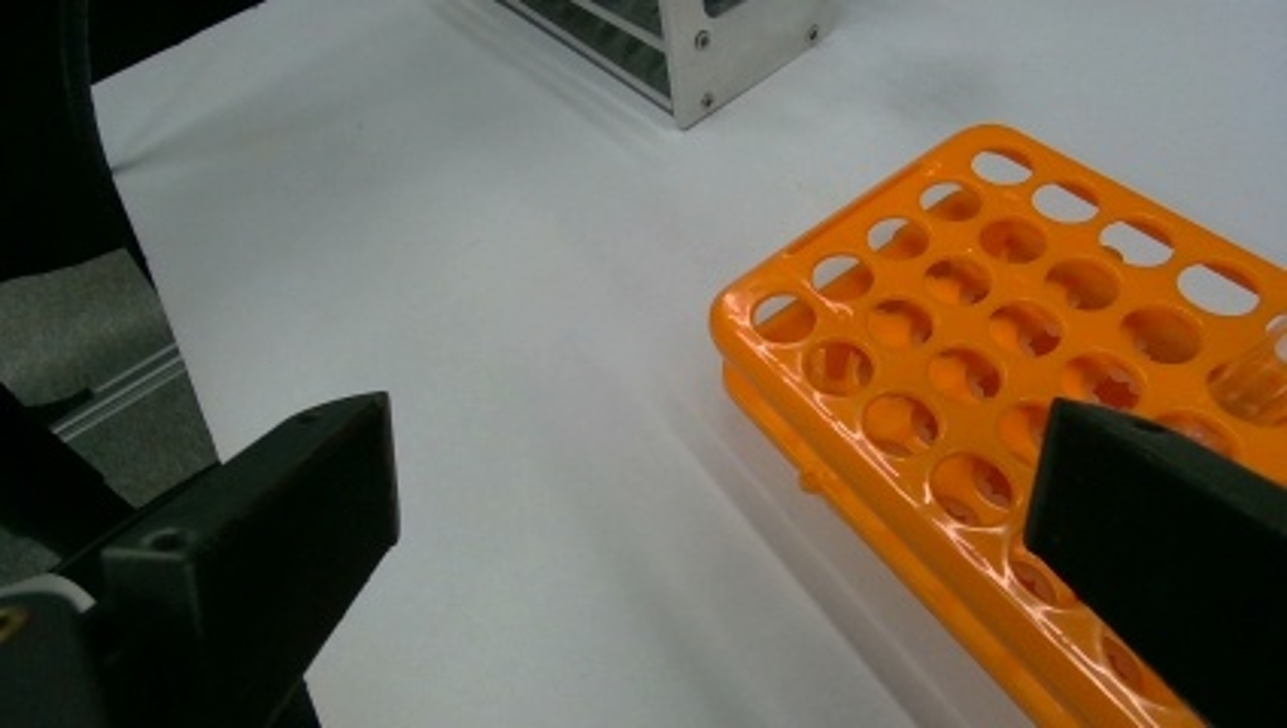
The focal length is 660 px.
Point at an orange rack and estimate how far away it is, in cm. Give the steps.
Location: (1003, 350)
Edge pixels: (897, 573), (1232, 243)
Span in pixels = sqrt((1232 - 897)^2 + (573 - 243)^2) = 470 px
Actual span ≈ 12.7 cm
Distance from the camera = focal length * actual span / span in pixels = 660 * 12.7 / 470 = 17.8 cm
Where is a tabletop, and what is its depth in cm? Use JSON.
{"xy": [502, 304], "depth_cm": 27.8}
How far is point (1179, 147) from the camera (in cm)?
26.0
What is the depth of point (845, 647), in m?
0.185
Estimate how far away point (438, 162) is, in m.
0.338
